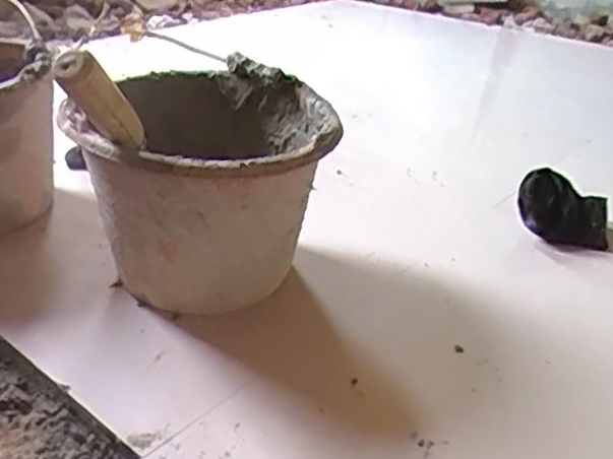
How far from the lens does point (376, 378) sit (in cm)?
60.0

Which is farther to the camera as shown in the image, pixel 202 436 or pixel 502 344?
pixel 502 344

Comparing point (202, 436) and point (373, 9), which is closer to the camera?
point (202, 436)

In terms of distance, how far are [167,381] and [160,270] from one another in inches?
4.12

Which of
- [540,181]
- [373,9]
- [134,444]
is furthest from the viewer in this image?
[373,9]

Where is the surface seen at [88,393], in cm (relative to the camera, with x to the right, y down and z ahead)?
(-18.9, 14.3, 56.0)

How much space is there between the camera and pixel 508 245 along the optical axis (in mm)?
883

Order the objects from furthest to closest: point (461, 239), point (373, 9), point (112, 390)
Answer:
1. point (373, 9)
2. point (461, 239)
3. point (112, 390)

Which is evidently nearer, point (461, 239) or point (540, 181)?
point (540, 181)

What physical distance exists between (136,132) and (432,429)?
35.3 centimetres

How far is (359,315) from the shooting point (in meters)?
0.715

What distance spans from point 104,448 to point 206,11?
1.887 m

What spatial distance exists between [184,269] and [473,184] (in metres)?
0.594

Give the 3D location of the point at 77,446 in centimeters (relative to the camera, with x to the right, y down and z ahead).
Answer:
(-18.9, 18.0, 53.3)

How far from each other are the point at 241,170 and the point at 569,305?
0.546m

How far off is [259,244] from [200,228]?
0.060 meters

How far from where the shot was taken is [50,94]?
809 millimetres

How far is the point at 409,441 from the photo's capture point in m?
0.522

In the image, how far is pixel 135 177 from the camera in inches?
22.47

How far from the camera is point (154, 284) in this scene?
0.641 m

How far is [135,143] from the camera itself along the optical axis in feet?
1.774

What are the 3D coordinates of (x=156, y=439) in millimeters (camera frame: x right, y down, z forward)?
(-120, 168, 515)

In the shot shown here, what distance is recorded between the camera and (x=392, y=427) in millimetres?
546
